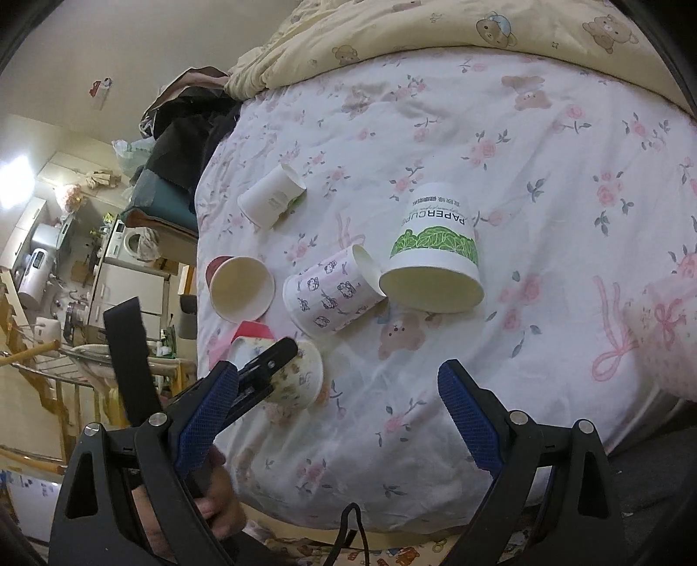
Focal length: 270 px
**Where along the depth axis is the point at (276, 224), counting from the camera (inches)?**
About 15 in

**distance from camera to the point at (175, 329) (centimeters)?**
About 205 cm

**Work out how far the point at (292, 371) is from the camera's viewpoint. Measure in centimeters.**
About 22 cm

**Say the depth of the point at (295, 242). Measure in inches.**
About 14 in

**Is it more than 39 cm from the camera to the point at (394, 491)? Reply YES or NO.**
NO

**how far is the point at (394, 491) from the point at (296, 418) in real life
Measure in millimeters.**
About 131 mm

